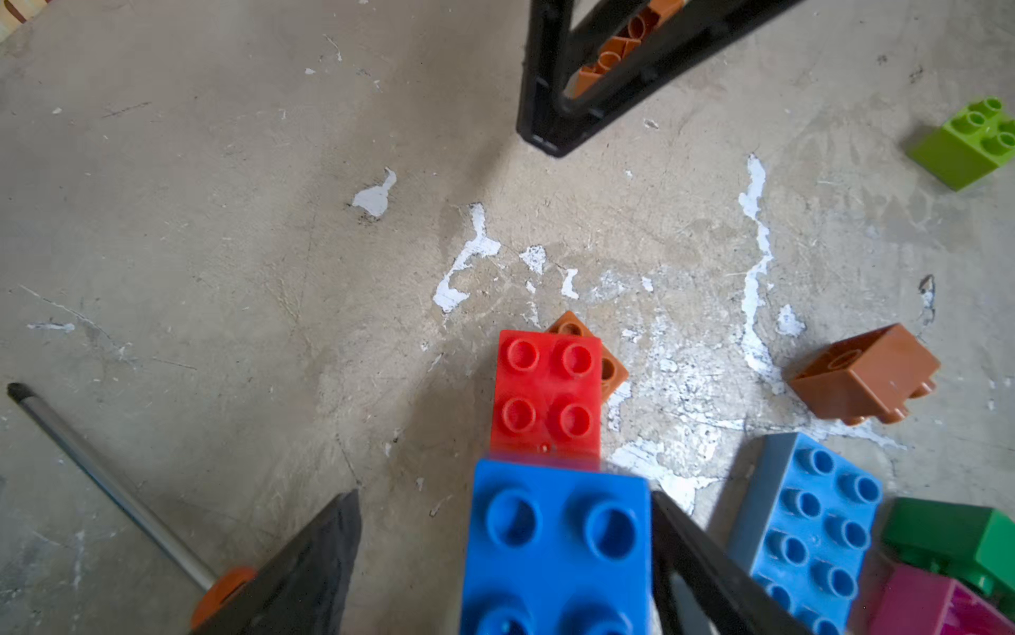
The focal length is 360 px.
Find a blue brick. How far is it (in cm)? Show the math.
Pixel: (558, 567)
Edges: (468, 546), (649, 558)
Apparent size = √((649 - 468)² + (558 - 546)²) = 181 px
True size ≈ 3.1 cm
Distance from the camera = focal length × true size / apparent size = 360 × 3.1 / 181 = 6.2 cm
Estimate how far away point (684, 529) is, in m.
0.08
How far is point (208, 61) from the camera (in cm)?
24.4
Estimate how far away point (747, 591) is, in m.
0.06
